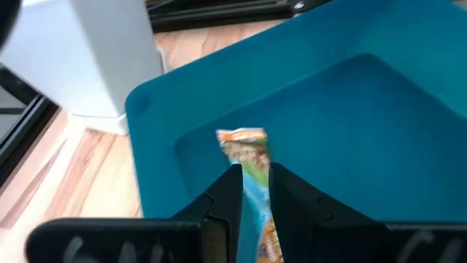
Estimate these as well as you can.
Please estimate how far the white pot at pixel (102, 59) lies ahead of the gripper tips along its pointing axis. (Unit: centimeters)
10
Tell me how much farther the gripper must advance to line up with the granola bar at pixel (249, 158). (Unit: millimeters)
75
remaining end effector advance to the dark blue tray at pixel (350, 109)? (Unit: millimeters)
113
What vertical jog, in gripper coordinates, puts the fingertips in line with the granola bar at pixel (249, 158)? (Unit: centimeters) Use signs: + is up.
-3
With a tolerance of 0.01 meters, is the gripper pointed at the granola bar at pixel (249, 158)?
no
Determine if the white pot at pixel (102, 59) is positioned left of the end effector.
yes
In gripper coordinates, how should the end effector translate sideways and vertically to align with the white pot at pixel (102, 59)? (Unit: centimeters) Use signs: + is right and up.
(-12, +5)
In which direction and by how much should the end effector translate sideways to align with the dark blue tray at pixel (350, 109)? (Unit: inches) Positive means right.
+4
